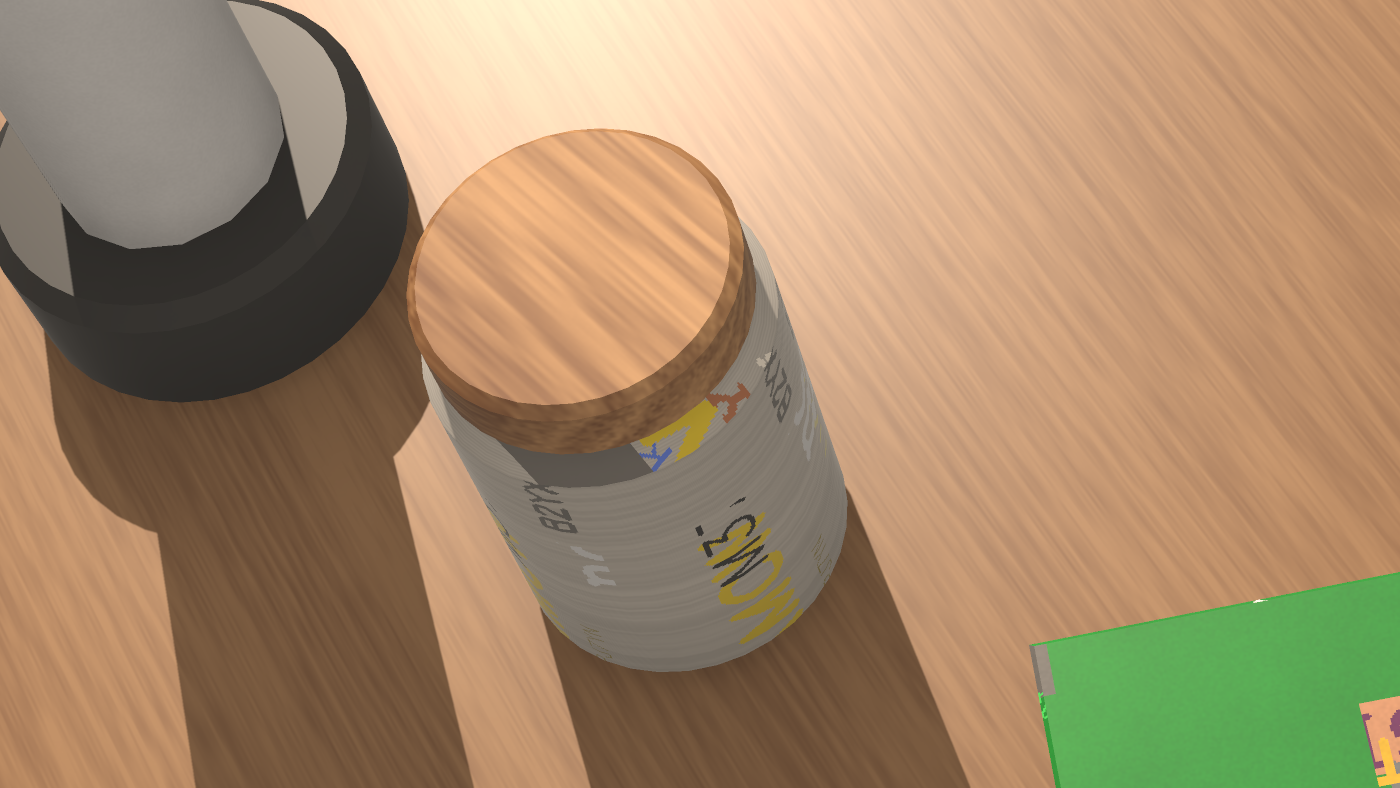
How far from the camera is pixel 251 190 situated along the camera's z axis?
2.162 ft

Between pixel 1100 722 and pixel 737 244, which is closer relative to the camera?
pixel 1100 722

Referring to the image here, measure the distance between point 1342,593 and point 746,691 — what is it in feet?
0.47

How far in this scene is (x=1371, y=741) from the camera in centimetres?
50.2

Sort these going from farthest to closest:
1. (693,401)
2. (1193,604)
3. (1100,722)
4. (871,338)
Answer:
(871,338), (1193,604), (693,401), (1100,722)

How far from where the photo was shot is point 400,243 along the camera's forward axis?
26.97 inches

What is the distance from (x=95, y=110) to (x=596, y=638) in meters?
0.14

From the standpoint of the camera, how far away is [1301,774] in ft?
1.65

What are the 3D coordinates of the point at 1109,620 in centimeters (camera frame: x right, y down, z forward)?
(7.6, 4.2, 61.4)

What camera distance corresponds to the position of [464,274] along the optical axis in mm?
563

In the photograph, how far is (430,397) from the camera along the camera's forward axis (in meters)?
0.57

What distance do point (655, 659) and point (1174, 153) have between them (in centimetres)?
14.9

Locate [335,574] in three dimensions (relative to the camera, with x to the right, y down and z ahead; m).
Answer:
(-0.072, 0.036, 0.653)

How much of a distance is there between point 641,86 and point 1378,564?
190mm

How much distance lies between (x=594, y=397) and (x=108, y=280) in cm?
15.2

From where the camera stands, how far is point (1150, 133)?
0.67 meters

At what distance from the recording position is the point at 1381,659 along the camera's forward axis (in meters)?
0.51

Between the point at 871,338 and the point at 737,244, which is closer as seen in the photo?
the point at 737,244

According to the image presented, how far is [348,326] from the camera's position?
2.220 ft

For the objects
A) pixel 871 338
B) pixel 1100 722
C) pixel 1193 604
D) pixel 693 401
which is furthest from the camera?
pixel 871 338

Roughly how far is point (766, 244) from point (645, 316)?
12.5 cm

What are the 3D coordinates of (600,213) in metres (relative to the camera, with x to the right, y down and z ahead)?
(-0.017, -0.031, 0.563)

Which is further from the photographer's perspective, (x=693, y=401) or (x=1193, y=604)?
(x=1193, y=604)
